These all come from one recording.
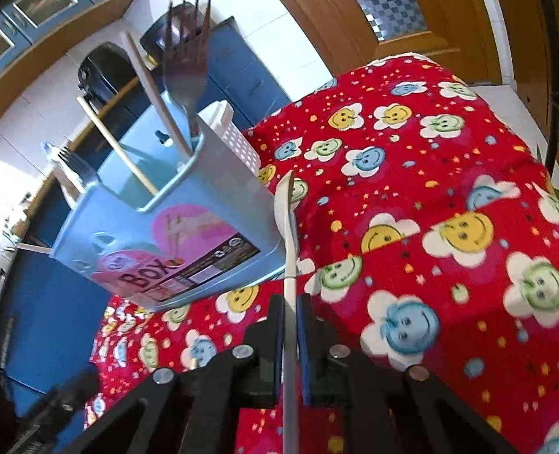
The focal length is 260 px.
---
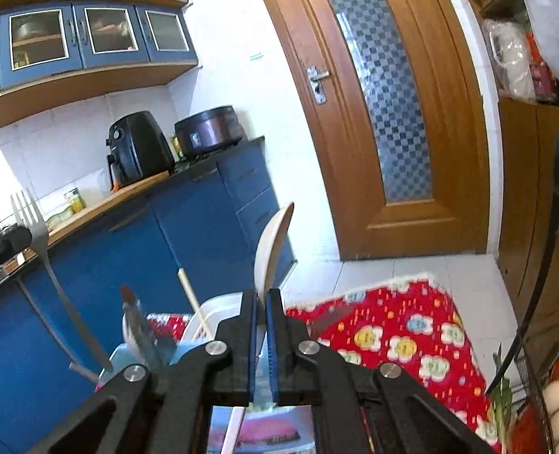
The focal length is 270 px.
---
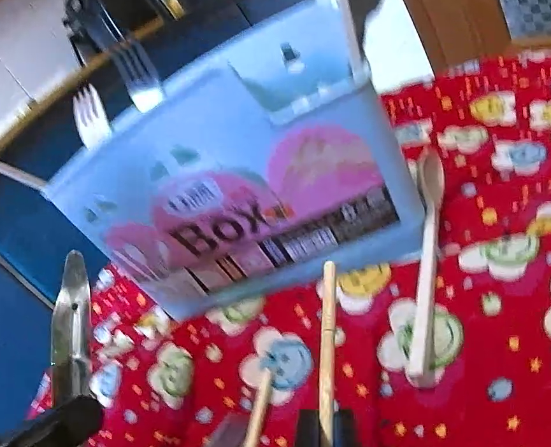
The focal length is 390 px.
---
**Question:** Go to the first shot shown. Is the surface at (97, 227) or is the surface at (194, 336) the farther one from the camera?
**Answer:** The surface at (194, 336).

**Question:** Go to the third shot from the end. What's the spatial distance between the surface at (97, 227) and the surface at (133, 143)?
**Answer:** 7.0 cm.

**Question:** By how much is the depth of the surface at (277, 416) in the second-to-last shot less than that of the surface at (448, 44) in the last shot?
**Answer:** 95.3 cm.

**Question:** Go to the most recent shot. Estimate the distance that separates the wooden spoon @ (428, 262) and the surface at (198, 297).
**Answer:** 14.4 cm.

